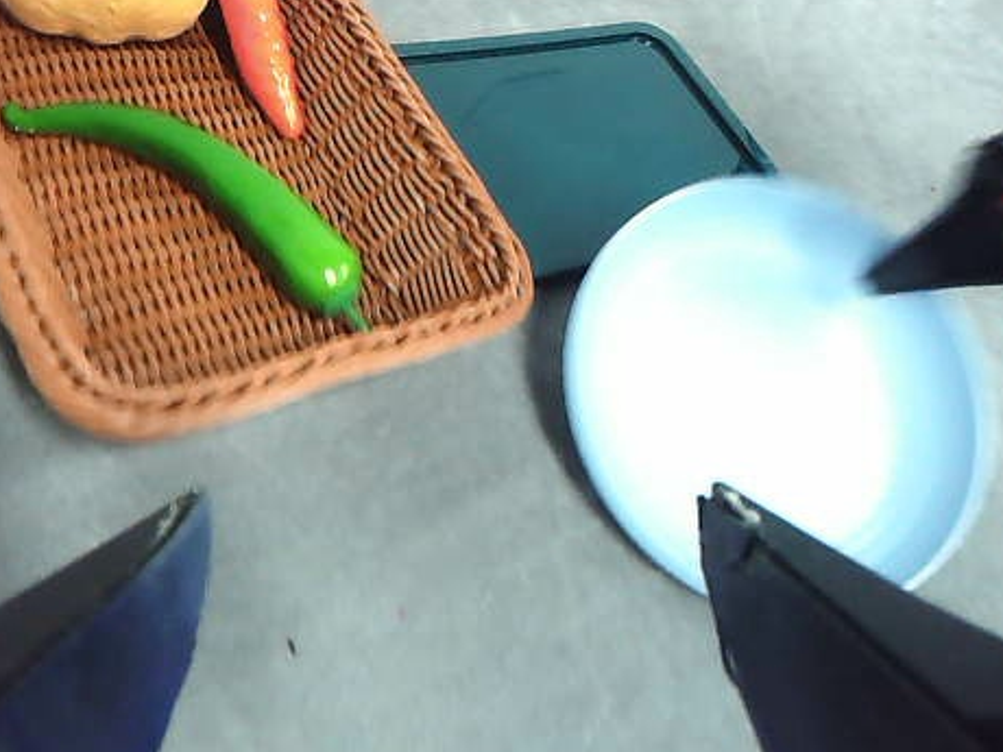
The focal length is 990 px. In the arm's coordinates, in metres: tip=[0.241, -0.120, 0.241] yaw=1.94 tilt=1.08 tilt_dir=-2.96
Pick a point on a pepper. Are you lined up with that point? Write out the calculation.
Pepper: pixel (206, 186)
Going straight down, the gripper lands: below the picture
Offset right in the picture ≈ -0.045 m
Offset up in the picture ≈ 0.244 m
Picture right, in the arm's axes = (cos(yaw), sin(yaw)) = (cos(1.94), sin(1.94)) = (-0.361, 0.933)
Picture up, in the arm's axes = (-sin(yaw), cos(yaw)) = (-0.933, -0.361)
Move = offset right * picture right + offset up * picture up = -0.045 * (-0.361, 0.933) + 0.244 * (-0.933, -0.361) = (-0.211, -0.130) m
Target = tip + move = (0.241, -0.120) + (-0.211, -0.130) = (0.030, -0.250) m
Distance to move = sqrt((-0.211)^2 + (-0.130)^2) = 0.248 m
Lined up (within 0.02 m)? 0.248 >= 0.02, so no
